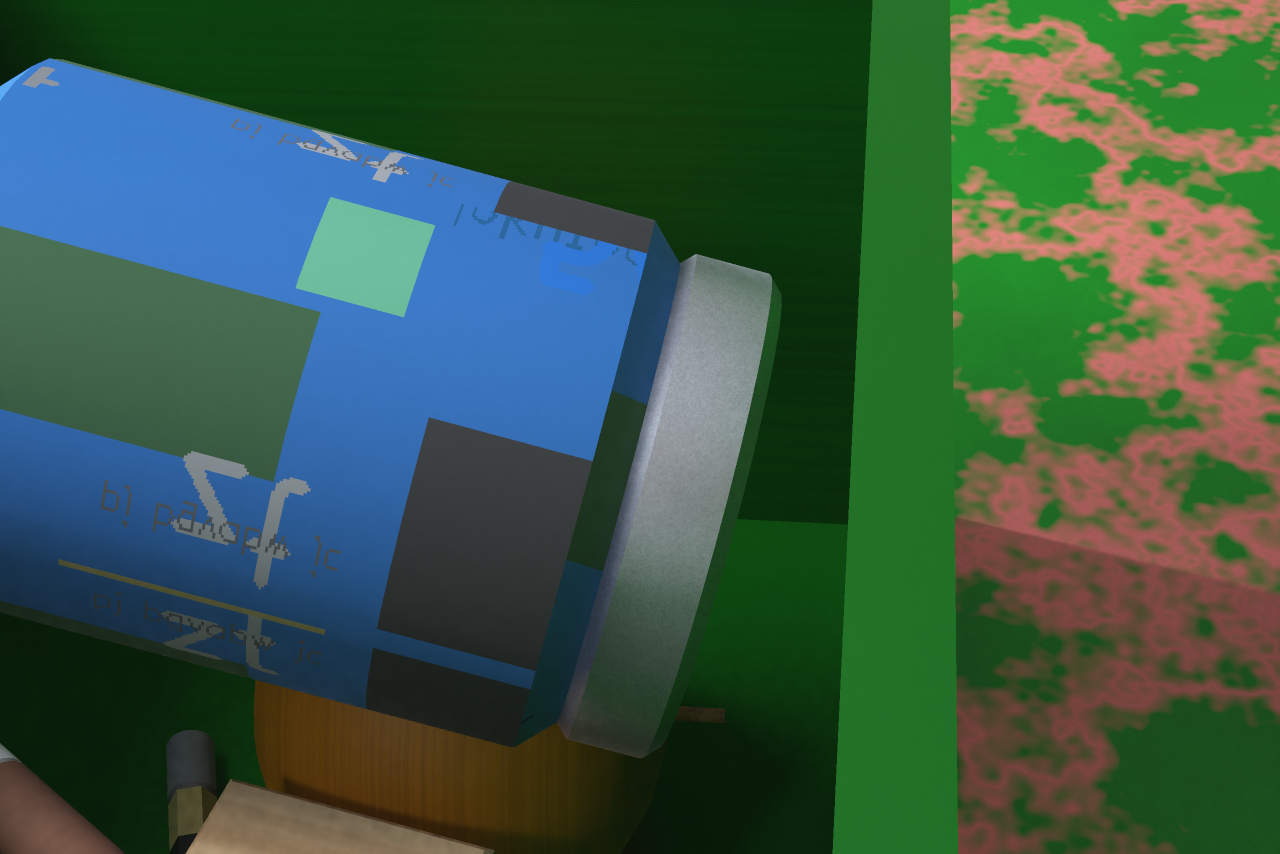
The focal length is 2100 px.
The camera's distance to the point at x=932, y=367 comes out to twenty-three centimetres.
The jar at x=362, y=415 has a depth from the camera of twenty-six centimetres.
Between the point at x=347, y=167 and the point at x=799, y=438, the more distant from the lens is the point at x=799, y=438.
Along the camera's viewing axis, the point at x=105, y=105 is twenty-eight centimetres out.
